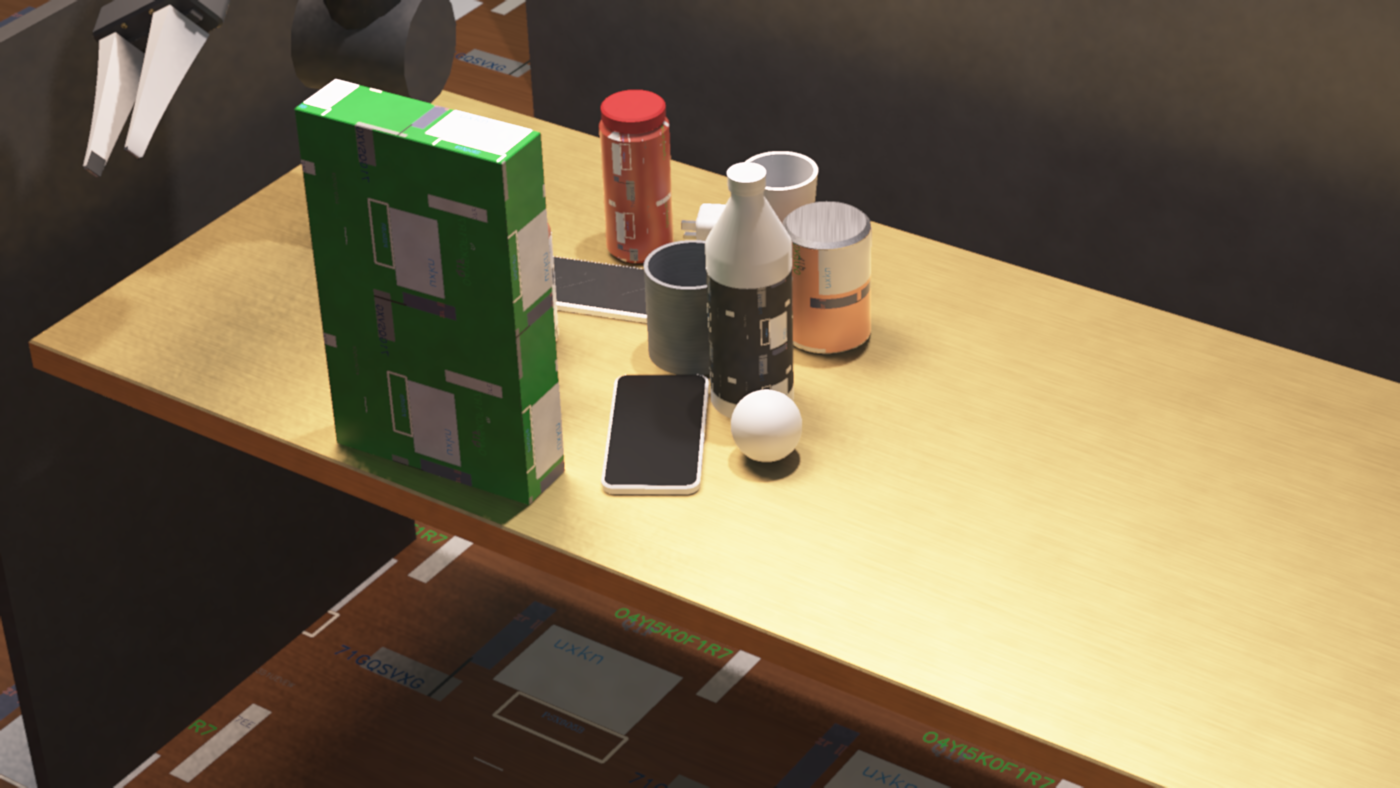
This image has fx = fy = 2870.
- sensor-to-bottle seen at [749, 295] distance: 2.26 m.
- the can seen at [830, 277] depth (from camera): 2.36 m.
- the bottle seen at [749, 295] distance from the box seen at [434, 287]: 0.26 m.
